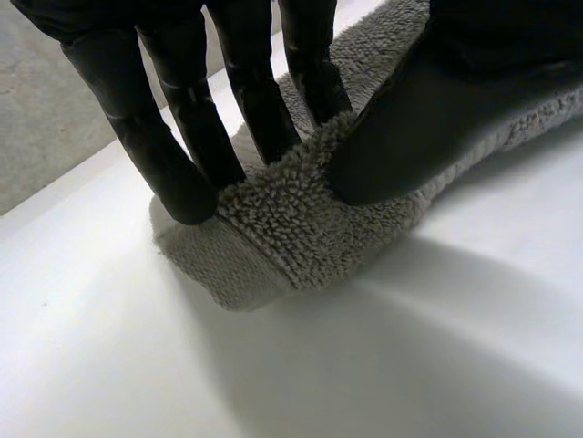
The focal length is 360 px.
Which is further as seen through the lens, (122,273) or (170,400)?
(122,273)

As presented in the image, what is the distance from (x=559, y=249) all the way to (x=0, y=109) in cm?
61.6

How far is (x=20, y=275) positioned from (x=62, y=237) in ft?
0.131

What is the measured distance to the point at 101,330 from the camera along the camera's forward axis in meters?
0.170

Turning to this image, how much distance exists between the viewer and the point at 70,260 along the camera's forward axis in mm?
246

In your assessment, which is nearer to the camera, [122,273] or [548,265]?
[548,265]

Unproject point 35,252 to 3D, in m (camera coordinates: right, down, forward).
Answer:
(-0.212, 0.025, 0.292)

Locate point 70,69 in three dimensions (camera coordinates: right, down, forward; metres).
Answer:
(-0.315, -0.216, 0.503)

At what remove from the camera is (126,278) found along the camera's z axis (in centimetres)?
19.5

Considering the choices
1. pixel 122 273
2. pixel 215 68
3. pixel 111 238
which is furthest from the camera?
pixel 215 68

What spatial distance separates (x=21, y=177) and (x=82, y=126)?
110mm

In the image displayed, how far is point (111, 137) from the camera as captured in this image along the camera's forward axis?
1.819ft

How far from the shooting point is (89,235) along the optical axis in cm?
26.6

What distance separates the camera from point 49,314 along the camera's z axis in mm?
201

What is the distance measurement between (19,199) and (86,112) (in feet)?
0.511

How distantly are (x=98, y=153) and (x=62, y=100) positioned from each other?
0.279ft

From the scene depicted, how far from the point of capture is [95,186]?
1.197 ft

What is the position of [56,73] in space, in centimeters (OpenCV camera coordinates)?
(-33.0, -20.8, 49.6)

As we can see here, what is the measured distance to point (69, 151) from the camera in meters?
0.528

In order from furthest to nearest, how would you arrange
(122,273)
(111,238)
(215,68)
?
1. (215,68)
2. (111,238)
3. (122,273)

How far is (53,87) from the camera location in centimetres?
49.8

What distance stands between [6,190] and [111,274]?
421 mm
